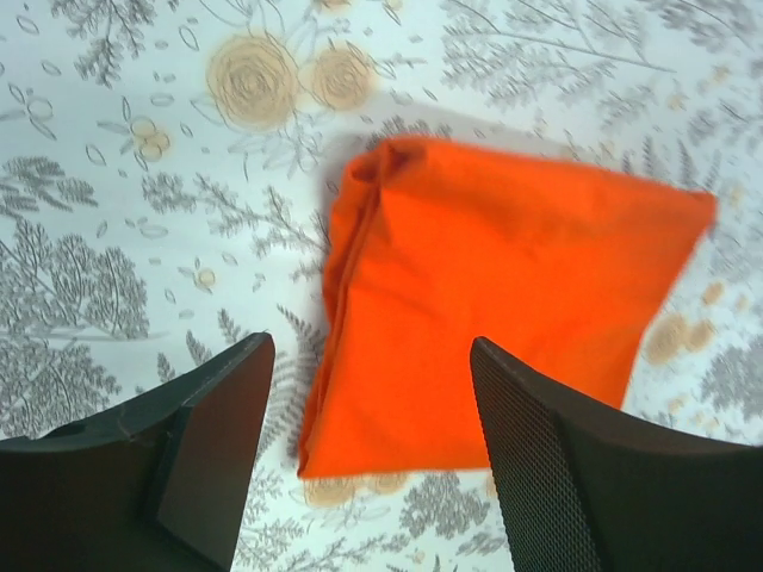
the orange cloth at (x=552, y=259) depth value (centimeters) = 26.7
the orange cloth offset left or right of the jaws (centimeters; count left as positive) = -10.4
